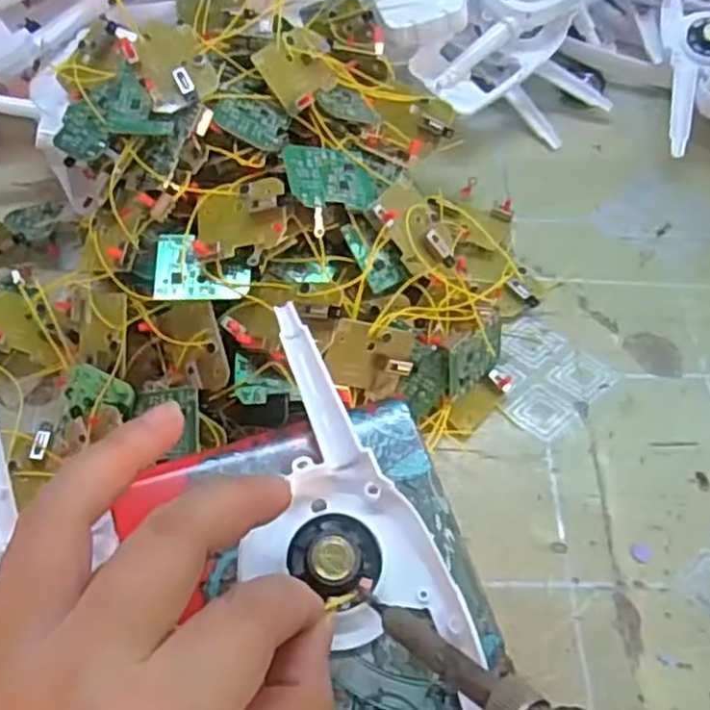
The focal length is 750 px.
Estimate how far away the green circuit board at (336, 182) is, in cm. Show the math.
Edge pixels: (286, 174), (377, 184)
True size ~ 4.2 cm
Apparent size = sqrt((377 - 286)**2 + (184 - 174)**2) = 92 px
Depth = focal length * true size / apparent size = 750 * 4.2 / 92 = 34.2 cm
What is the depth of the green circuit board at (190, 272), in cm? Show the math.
Edge pixels: (154, 271), (250, 271)
True size ~ 4.4 cm
Apparent size = 250 - 154 = 96 px
Depth = focal length * true size / apparent size = 750 * 4.4 / 96 = 34.4 cm
